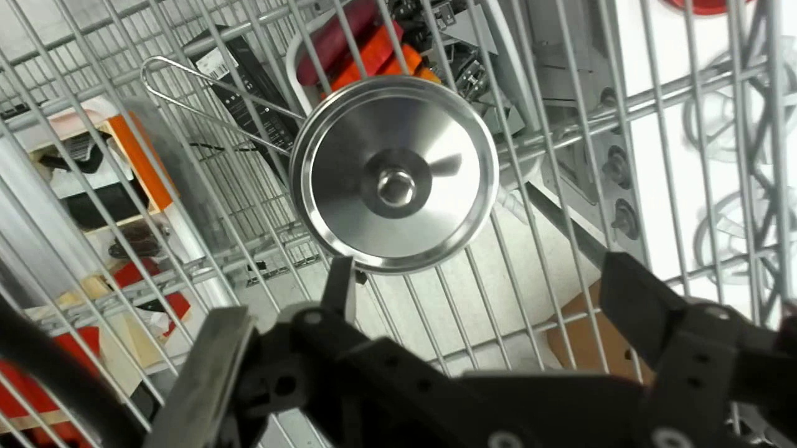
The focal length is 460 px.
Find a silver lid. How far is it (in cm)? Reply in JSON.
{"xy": [355, 205], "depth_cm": 23.0}
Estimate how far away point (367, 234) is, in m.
0.234
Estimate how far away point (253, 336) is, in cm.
10.8
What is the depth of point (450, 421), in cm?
7.3
